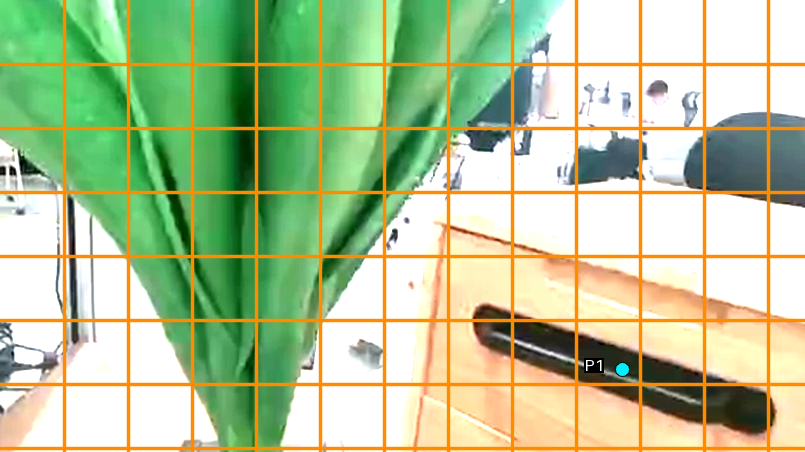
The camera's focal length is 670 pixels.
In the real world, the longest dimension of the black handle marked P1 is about 19.6 cm.
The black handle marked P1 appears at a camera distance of 41.6 cm.
